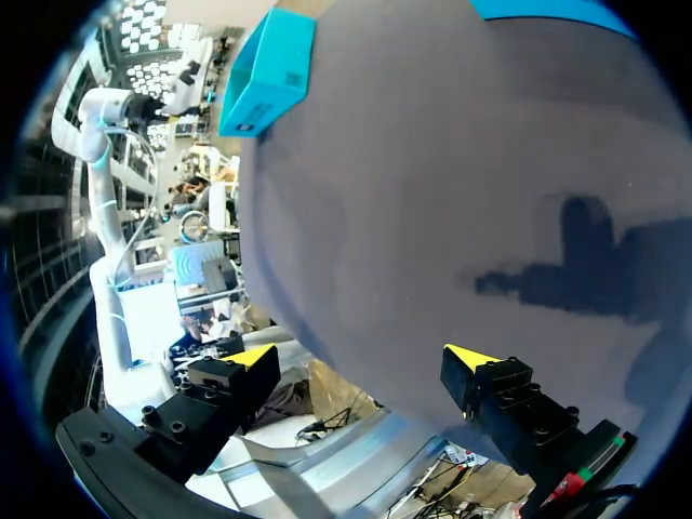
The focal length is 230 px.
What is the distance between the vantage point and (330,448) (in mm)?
547

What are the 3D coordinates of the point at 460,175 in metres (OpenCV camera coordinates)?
(0.112, -0.102, 0.226)

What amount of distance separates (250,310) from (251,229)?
387.7 centimetres

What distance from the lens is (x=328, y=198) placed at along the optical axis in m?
0.402

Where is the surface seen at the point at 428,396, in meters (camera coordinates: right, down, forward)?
(0.107, 0.207, 0.307)

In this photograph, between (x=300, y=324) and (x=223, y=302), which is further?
(x=223, y=302)

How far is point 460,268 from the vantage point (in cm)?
24.8

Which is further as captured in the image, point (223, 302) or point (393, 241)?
point (223, 302)

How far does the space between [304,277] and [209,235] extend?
3.228 metres

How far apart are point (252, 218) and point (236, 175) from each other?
6.098ft

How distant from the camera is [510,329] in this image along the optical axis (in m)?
0.209

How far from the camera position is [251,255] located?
799 mm

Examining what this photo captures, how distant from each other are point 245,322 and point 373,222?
4540 mm

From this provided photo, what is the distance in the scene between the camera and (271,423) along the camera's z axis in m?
2.468

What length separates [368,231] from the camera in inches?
13.56

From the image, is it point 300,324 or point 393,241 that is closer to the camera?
point 393,241

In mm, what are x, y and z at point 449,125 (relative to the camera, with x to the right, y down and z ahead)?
(105, -166, 219)

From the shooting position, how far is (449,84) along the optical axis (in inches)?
7.87

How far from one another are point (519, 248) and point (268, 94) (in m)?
0.551

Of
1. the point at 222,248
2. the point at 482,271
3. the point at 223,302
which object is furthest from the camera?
the point at 223,302

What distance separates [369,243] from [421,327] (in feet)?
0.480

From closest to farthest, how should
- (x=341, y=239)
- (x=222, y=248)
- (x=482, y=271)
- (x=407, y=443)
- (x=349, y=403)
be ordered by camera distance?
(x=482, y=271) → (x=341, y=239) → (x=407, y=443) → (x=349, y=403) → (x=222, y=248)

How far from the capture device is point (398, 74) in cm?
24.4
